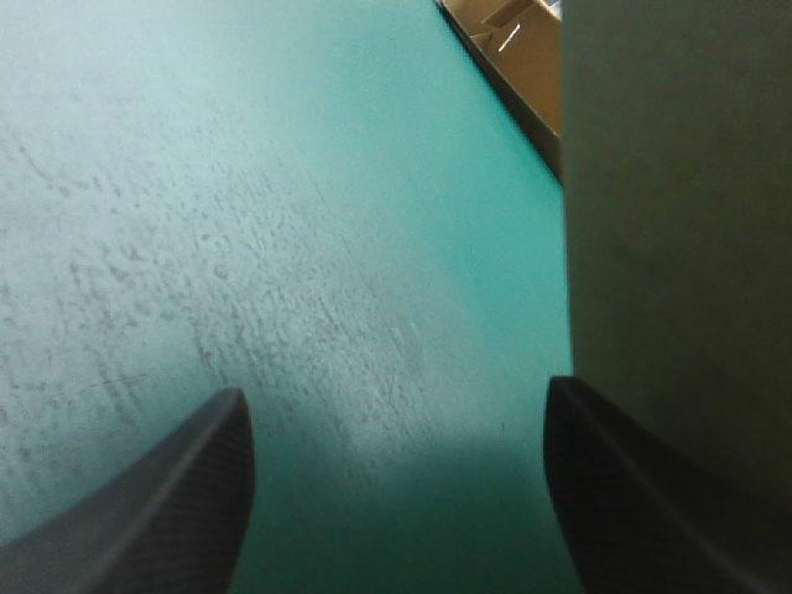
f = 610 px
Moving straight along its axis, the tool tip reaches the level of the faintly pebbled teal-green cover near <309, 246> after 30.4 centimeters.
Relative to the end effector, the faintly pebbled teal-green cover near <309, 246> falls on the left.
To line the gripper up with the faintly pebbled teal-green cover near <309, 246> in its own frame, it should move 5.6 centimeters left and 6.6 centimeters down.
